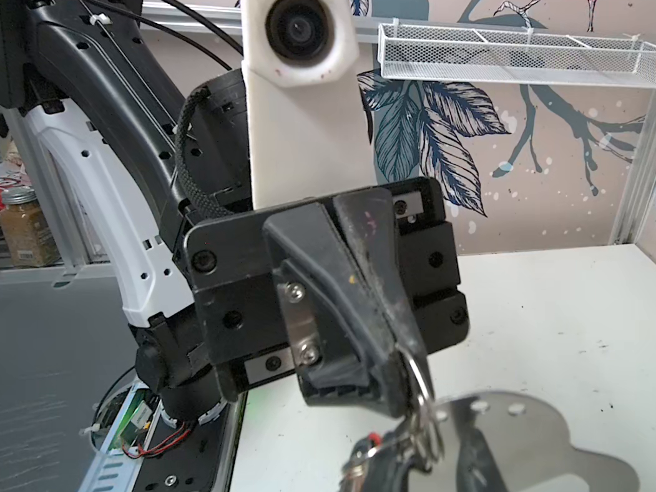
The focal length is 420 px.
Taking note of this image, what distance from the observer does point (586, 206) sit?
772 millimetres

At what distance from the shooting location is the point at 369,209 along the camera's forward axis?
14.5 cm

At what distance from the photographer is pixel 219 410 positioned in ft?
1.763

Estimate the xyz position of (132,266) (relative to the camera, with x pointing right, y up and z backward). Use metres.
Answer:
(-0.165, -0.014, -0.433)

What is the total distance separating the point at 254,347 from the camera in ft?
0.560

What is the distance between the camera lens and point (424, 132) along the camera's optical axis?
71.2 cm

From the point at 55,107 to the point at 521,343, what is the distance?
1.884 ft

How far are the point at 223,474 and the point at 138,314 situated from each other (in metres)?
0.180

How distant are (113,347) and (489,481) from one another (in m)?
0.655

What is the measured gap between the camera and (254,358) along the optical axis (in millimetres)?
177

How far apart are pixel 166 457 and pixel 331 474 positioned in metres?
0.170

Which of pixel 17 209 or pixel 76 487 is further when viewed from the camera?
pixel 17 209

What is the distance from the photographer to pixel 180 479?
1.597 feet

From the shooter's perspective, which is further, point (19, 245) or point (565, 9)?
point (19, 245)

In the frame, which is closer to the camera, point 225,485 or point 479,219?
point 225,485

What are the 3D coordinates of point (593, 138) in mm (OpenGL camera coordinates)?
(503, 191, -699)

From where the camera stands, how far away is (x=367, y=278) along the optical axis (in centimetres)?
11.6
